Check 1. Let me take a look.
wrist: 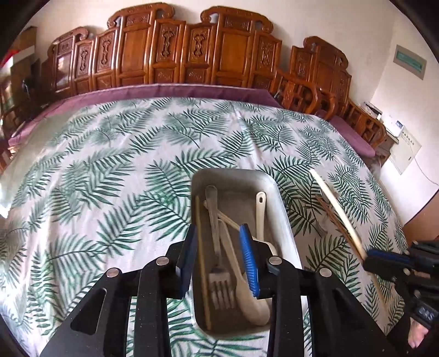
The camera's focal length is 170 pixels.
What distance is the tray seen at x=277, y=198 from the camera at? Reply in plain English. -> Measured from the camera, the tray seen at x=277, y=198 is 227 mm away.
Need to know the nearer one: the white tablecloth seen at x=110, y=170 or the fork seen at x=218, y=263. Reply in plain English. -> When the white tablecloth seen at x=110, y=170 and the fork seen at x=218, y=263 are compared by distance to the camera, the closer is the fork.
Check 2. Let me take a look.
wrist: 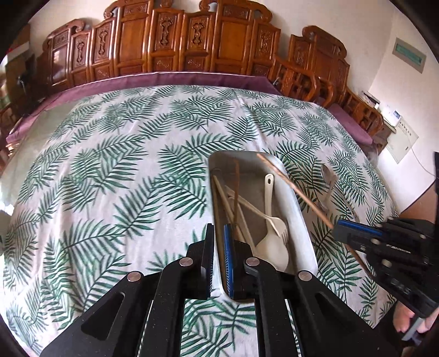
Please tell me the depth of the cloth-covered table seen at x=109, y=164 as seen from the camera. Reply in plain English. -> The distance from the camera to the cloth-covered table seen at x=109, y=164 comes out to 271 mm.
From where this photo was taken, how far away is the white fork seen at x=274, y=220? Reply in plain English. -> Along the camera's viewing axis, the white fork seen at x=274, y=220 is 231 mm out.
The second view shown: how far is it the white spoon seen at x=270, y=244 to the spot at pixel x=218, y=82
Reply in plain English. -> The Euclidean distance from the white spoon seen at x=270, y=244 to the spot at pixel x=218, y=82 measures 931 mm.
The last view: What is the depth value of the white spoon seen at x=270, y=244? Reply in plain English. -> The depth of the white spoon seen at x=270, y=244 is 207 mm.
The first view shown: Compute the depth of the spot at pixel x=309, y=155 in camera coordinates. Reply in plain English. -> From the lens, the spot at pixel x=309, y=155 is about 409 mm away.
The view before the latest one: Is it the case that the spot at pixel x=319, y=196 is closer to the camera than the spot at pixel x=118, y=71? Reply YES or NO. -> YES
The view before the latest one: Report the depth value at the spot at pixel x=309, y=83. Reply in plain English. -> The spot at pixel x=309, y=83 has a depth from the camera of 652 mm.
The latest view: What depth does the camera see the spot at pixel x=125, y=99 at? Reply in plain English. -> The camera sees the spot at pixel x=125, y=99 at a depth of 424 mm.
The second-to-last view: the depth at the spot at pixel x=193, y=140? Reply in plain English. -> The depth of the spot at pixel x=193, y=140 is 365 mm.
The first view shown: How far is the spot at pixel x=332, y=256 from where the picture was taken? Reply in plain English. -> The distance between the lens and the spot at pixel x=332, y=256 is 226 mm.
